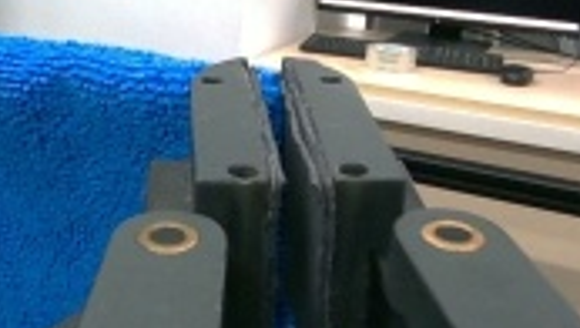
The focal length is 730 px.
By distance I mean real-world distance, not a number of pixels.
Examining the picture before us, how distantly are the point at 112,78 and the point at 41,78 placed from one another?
0.02m

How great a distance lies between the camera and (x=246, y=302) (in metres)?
0.07

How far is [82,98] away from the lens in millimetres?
138

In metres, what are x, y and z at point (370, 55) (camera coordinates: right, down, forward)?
(0.163, -0.229, 1.529)

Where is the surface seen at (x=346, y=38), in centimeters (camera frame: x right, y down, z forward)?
(13.0, -29.8, 172.2)

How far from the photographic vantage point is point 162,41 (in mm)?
1531

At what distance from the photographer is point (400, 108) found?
1.37m

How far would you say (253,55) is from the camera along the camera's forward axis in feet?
5.05

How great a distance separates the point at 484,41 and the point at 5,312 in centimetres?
181.8

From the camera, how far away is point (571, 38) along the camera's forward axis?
5.399 feet

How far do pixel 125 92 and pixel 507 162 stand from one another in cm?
127.5

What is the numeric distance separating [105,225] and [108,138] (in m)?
0.02

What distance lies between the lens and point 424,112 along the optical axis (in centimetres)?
135.2

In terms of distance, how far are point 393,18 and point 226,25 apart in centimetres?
50.4

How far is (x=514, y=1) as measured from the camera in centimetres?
166.5

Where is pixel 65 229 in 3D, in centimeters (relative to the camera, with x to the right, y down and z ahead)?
(-4.7, 1.4, 15.1)

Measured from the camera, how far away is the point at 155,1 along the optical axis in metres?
1.51
